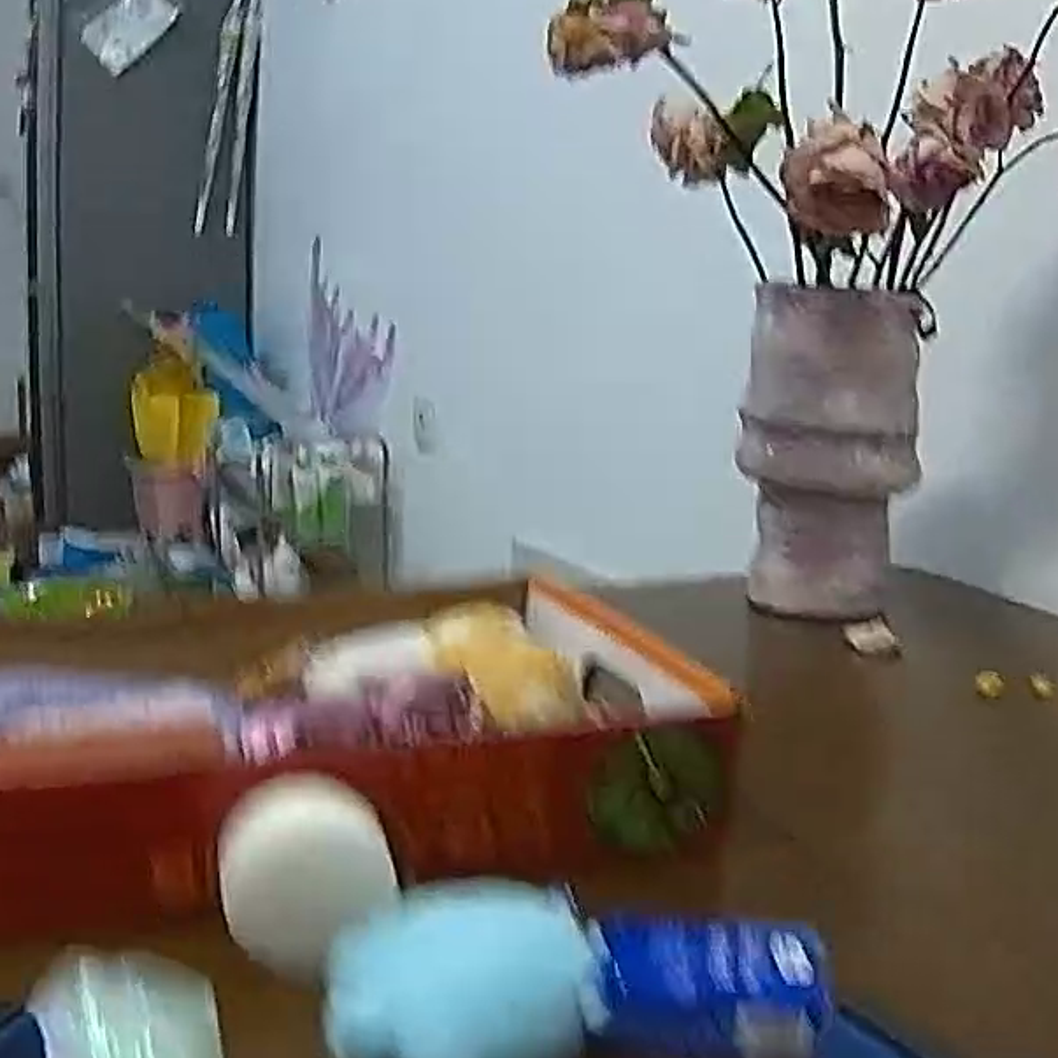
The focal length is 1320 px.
[request] Between the blue packet seen at 707,986 and the light blue plush, which has the larger pixel column number, counting from the image's left edge: the blue packet seen at 707,986 or the light blue plush?
[a] the blue packet [b] the light blue plush
[reply] [a]
[request] In a mirror-image copy of the picture, is the light blue plush farther left than the blue packet seen at 707,986?
[a] yes [b] no
[reply] [b]
[request] Suppose the white ball moved straight down the image without any sideways drift. Would it end up in the right half of the frame?
[a] yes [b] no
[reply] [b]
